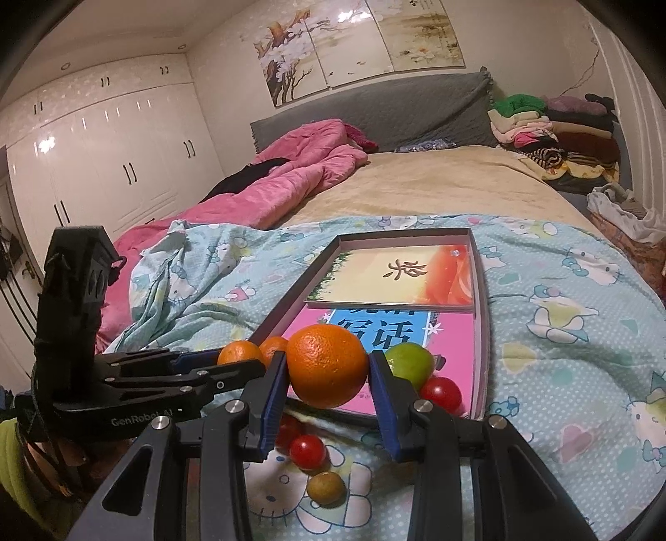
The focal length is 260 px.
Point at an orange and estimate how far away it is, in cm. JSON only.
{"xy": [327, 359], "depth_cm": 10.4}
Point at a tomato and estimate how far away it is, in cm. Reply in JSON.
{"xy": [308, 450], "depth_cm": 16.3}
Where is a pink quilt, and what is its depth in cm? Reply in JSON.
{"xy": [327, 140], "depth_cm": 145.5}
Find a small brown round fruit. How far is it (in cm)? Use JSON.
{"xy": [327, 489], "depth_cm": 13.9}
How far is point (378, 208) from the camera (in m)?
0.59
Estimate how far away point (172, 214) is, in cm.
205.5
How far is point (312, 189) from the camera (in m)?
0.94
